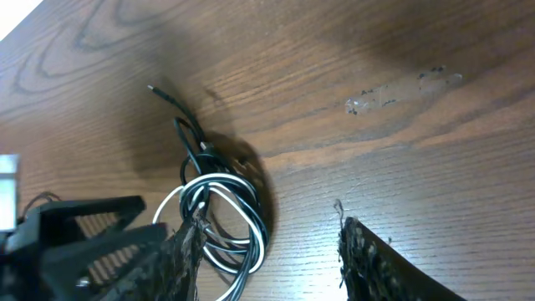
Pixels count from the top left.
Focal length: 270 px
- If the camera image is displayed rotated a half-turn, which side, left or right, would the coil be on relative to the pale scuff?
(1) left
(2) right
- (2) right
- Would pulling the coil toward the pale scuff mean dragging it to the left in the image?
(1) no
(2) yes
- (1) no
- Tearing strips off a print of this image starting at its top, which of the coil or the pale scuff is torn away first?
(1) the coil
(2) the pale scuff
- (2) the pale scuff
